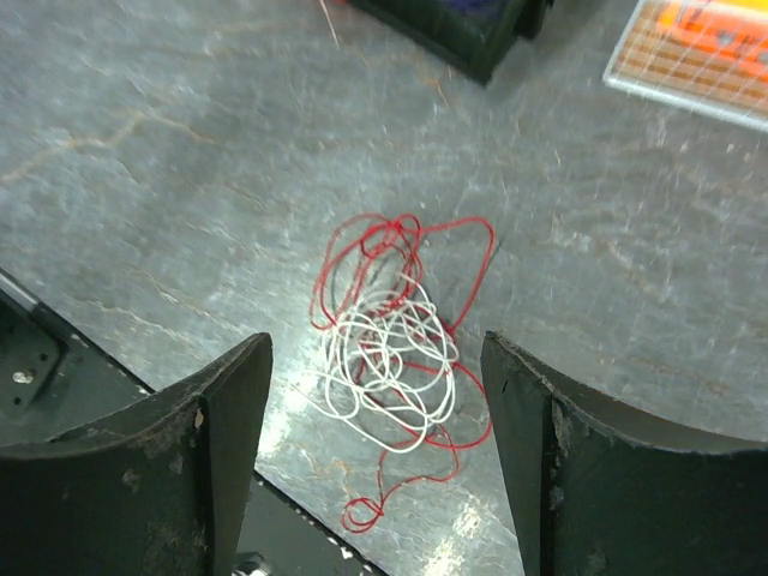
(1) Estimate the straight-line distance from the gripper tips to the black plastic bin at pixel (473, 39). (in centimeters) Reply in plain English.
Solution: roughly 22.0 centimetres
